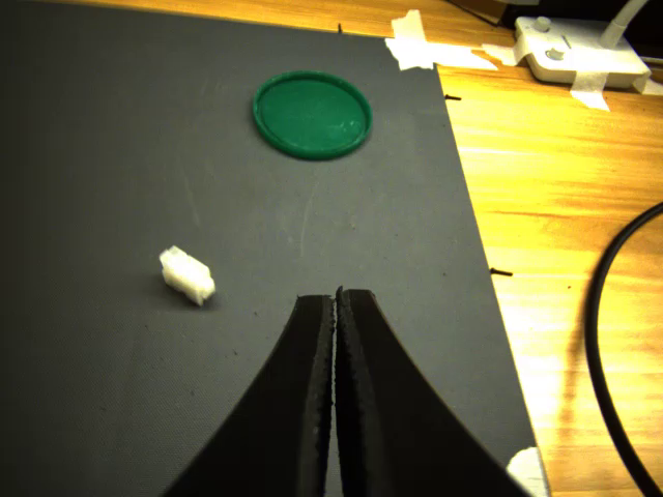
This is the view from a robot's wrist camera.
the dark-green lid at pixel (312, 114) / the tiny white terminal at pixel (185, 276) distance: 7 inches
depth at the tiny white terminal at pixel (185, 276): 12 inches
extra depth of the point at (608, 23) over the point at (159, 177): 5 inches
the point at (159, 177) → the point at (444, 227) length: 7 inches
